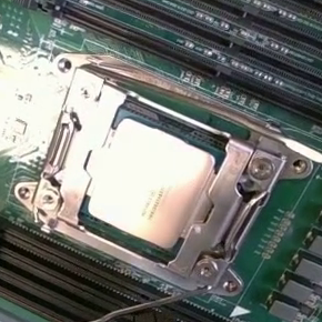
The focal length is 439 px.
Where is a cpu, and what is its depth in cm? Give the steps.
Position in the image: (150, 186)
Edge pixels: (120, 229), (167, 134)
Size in the image = √((167 − 120)² + (229 − 134)²) = 106 px
Actual size ≈ 4.1 cm
Distance from the camera = focal length × actual size ÷ size in the image = 439 × 4.1 ÷ 106 = 17.0 cm
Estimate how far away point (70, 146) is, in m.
0.167
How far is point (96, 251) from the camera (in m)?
0.187
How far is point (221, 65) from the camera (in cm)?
14.9
